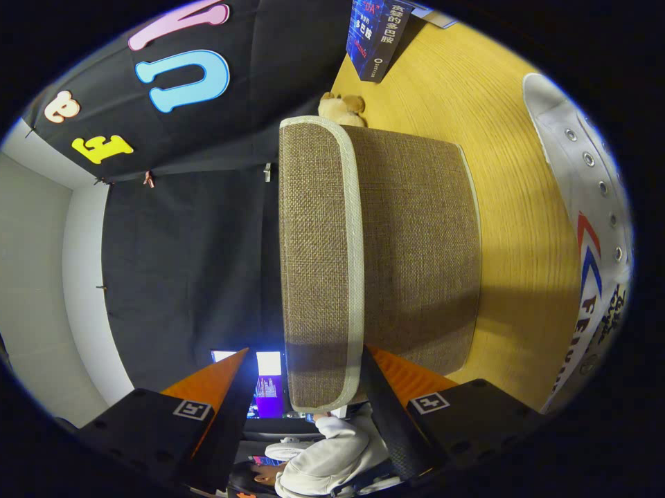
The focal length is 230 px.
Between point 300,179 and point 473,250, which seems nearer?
point 300,179

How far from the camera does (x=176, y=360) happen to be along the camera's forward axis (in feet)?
2.995

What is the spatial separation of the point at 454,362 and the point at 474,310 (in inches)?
2.54

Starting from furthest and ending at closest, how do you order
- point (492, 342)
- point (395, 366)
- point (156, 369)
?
1. point (156, 369)
2. point (492, 342)
3. point (395, 366)

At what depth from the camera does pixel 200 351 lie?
955 mm

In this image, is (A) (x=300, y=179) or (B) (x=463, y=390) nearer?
(B) (x=463, y=390)

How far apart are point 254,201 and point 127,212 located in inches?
32.93

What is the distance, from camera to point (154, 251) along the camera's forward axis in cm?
96.5

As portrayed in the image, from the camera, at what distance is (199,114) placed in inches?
25.59

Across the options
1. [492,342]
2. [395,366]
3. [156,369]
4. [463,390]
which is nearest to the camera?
[463,390]

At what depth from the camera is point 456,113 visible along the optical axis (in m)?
0.180

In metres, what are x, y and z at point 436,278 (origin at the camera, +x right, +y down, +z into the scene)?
(0.085, 0.026, 0.171)

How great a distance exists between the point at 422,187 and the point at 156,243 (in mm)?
1301

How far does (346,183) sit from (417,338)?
0.148 meters

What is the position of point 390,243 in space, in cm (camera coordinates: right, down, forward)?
(4.2, -0.5, 16.0)

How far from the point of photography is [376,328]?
0.158m

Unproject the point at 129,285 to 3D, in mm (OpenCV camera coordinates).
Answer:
(-1156, 229, 901)

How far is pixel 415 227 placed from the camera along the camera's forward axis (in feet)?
0.543

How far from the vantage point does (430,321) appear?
17.0cm

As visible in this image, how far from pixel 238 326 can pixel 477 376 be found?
3.599 ft

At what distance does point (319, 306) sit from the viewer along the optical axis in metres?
0.128

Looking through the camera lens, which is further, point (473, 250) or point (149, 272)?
point (149, 272)

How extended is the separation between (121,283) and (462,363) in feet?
5.049
